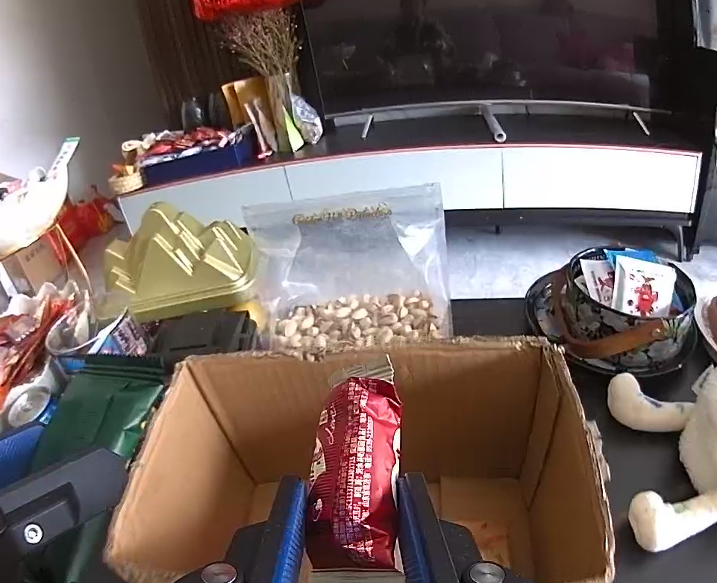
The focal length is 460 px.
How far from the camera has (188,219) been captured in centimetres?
48.9

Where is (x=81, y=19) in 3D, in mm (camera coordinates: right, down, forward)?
(-1876, -2004, 2377)

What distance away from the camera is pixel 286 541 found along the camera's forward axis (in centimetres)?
8.3

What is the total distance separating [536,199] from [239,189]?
916 millimetres

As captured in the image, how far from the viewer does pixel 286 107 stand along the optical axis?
1.436 meters

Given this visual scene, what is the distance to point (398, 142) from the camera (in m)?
1.332

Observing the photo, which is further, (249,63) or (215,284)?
(249,63)

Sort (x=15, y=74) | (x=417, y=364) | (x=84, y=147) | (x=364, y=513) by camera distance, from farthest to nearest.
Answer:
(x=84, y=147)
(x=15, y=74)
(x=417, y=364)
(x=364, y=513)

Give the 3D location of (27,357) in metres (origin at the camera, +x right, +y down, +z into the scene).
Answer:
(-0.354, 0.057, 0.396)

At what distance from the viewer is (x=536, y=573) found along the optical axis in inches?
9.72

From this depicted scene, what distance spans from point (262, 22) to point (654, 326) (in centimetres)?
142.3

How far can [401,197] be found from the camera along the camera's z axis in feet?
1.419

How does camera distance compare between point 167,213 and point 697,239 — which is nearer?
point 167,213

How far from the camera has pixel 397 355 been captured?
10.51 inches

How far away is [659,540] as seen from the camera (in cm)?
24.2

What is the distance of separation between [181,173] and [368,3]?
83.2cm

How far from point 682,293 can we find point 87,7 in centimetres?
366.9

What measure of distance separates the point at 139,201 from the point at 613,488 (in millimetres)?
1576

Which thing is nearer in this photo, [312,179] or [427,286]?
[427,286]

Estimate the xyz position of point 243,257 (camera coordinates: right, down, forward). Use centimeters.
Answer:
(-12.6, -3.9, 49.7)

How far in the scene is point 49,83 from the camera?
7.225 feet

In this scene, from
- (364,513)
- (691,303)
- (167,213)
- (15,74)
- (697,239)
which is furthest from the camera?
(15,74)

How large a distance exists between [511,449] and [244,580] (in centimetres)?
27.7
